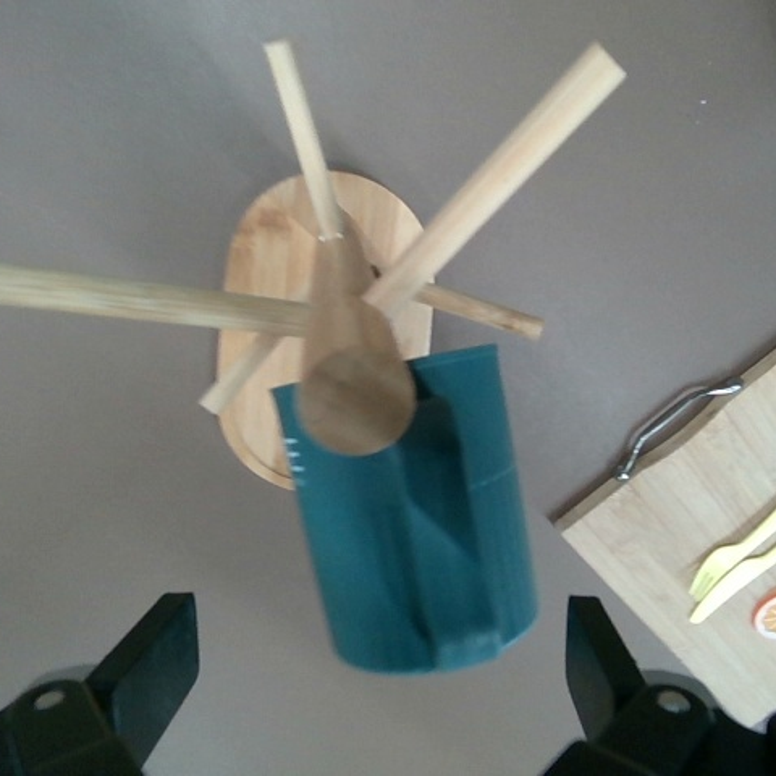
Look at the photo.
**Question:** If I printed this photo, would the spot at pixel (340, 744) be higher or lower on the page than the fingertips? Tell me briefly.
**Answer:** In the photo, the spot at pixel (340, 744) appears lower than the fingertips.

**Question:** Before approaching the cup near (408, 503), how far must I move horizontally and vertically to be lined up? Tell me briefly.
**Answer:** About 0.7 centimetres right and 3.3 centimetres up.

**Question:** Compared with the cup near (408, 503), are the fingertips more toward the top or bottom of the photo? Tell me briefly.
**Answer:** The fingertips are closer to the bottom edge than the cup near (408, 503).

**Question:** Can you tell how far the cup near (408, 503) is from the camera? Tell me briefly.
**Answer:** Roughly 16.6 centimetres.

